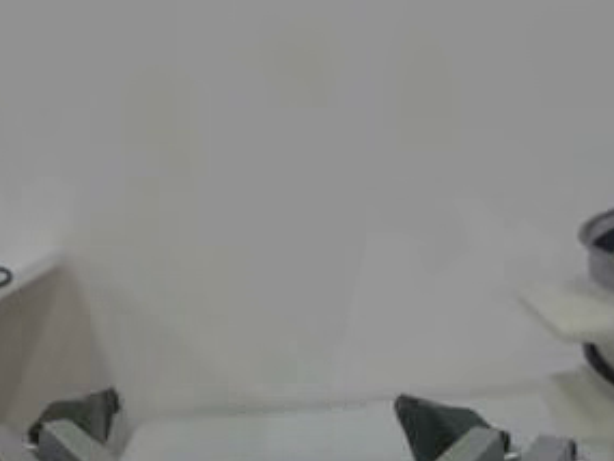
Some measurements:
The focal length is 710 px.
how far away is point 270,324 from the camera in this shot -> 0.77 meters
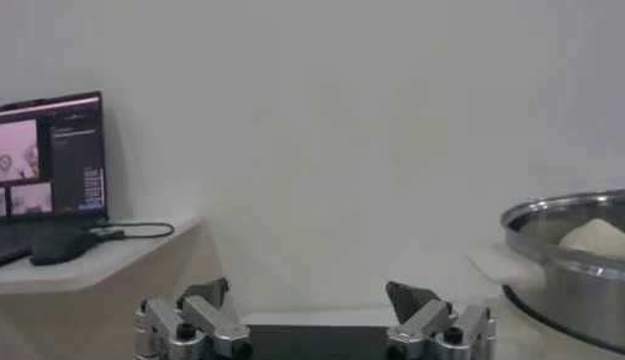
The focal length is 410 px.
how far away is point 221,109 from the camera in this shot -> 0.77 meters
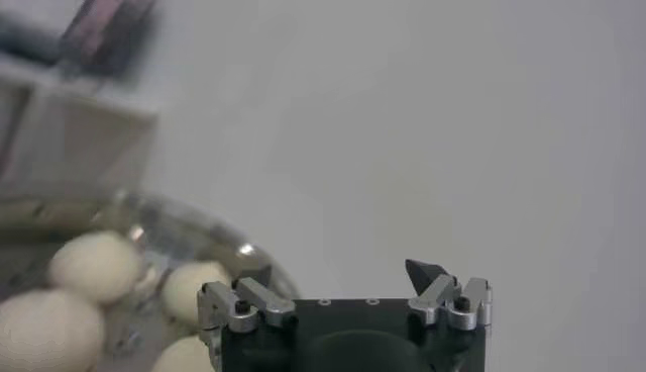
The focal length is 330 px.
how far away is point 106,229 from the camera in this shot -> 0.36 meters
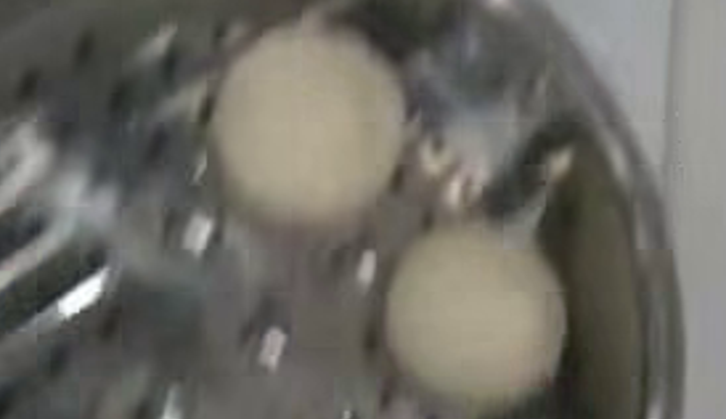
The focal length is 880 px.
how far away is point 459,94 from the camera in this shot -> 0.37 meters
